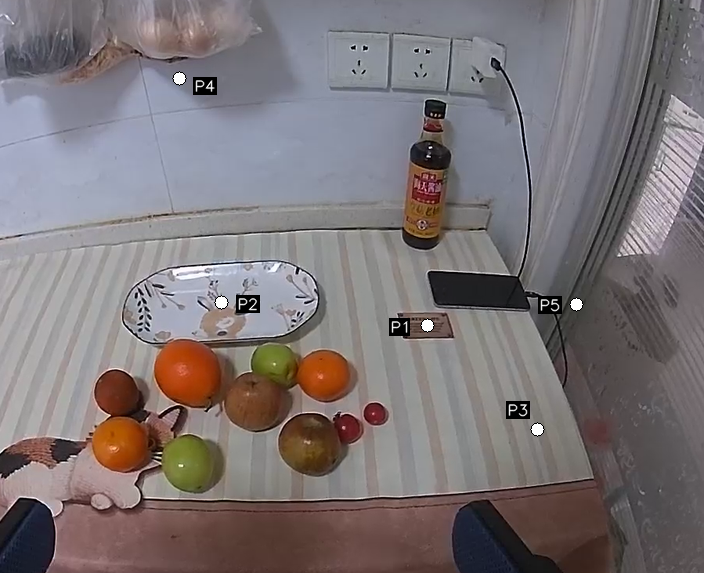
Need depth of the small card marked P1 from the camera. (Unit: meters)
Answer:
0.671 metres
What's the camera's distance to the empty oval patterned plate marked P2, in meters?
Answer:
0.671 metres
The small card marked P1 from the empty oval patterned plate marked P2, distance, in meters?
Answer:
0.292 metres
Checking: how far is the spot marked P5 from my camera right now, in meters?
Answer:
0.745 metres
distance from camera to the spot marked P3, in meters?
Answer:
0.558 metres
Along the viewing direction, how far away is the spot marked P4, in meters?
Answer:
0.621 metres
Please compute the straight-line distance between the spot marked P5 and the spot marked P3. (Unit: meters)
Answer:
0.276 metres
